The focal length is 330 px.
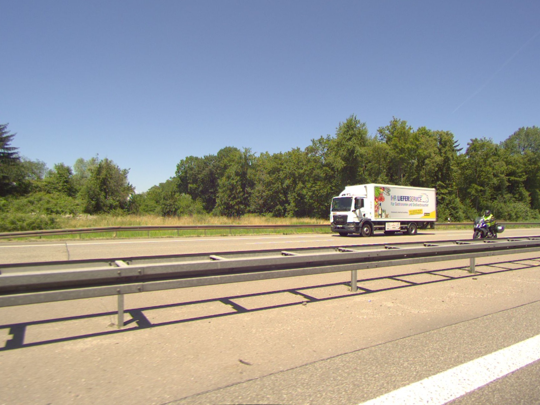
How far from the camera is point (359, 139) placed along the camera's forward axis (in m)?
54.7

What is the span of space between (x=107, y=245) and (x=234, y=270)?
1129 centimetres

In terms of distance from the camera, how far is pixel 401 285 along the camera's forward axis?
6.45 m

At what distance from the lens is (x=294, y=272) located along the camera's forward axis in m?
4.98

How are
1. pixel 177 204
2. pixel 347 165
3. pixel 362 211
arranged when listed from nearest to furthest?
pixel 362 211 → pixel 347 165 → pixel 177 204

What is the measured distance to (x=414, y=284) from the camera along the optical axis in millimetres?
6443

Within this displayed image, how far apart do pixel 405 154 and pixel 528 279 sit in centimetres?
5106

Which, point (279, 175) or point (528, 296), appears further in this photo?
point (279, 175)

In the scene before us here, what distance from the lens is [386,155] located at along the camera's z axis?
2753 inches

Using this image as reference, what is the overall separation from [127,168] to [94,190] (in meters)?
12.5

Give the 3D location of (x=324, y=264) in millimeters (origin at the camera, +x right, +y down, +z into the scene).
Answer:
(855, 935, 5269)

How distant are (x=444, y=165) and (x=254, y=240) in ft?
220

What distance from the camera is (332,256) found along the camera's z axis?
17.7ft

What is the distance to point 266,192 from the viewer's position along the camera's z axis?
75540 mm

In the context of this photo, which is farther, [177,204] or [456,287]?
[177,204]

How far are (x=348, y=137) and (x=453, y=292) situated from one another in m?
52.3

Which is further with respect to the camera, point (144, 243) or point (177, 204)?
point (177, 204)

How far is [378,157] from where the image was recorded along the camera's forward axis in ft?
223

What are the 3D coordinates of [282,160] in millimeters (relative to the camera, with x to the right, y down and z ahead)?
(2864, -9155, 76015)

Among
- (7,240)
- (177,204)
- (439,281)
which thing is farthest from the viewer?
(177,204)

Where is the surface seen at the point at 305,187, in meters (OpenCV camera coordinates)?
(6.72, -2.65, 63.15)

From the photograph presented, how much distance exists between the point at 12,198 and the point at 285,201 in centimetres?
4969

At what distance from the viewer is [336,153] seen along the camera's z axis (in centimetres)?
5449
